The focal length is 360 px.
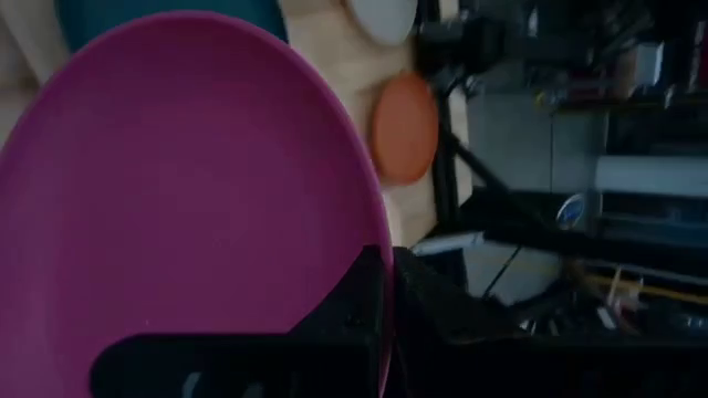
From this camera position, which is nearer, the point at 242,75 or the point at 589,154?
the point at 242,75

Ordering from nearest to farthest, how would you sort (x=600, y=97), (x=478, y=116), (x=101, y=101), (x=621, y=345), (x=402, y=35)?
(x=621, y=345), (x=101, y=101), (x=402, y=35), (x=478, y=116), (x=600, y=97)

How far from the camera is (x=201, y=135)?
0.455ft

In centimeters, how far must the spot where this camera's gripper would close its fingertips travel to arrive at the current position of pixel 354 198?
2.5

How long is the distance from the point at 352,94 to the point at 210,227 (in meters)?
0.473

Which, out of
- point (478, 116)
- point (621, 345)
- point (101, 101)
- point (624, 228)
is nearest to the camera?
point (621, 345)

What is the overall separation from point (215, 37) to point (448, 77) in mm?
665

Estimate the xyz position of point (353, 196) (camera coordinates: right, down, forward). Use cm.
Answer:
(-0.1, -0.2, 12.0)

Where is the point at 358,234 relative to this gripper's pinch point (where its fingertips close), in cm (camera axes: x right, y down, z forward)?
(-0.9, -0.8, 1.1)

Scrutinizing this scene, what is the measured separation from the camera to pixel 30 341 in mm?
143

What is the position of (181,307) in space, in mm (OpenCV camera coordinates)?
(-70, 42, 144)

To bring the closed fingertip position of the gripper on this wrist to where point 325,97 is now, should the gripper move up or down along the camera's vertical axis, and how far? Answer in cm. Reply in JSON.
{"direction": "up", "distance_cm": 5.2}

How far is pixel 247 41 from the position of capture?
0.121 metres

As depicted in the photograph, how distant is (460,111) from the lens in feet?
2.780

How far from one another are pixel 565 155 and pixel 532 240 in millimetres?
4695

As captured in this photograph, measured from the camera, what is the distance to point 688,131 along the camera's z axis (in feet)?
13.680

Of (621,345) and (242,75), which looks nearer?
(621,345)

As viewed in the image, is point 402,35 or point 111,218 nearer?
point 111,218

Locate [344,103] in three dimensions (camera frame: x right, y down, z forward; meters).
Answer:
(-0.018, -0.155, 0.560)

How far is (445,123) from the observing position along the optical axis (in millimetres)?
751

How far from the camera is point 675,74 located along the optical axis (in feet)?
10.870

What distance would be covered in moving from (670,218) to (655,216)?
152 mm

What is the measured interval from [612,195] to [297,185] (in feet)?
19.426

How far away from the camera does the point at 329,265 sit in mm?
126

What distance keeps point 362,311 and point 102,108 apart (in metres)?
0.138

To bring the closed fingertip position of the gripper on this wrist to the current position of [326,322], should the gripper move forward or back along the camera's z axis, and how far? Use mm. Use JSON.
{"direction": "back", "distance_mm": 48}

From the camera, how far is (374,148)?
0.601 metres
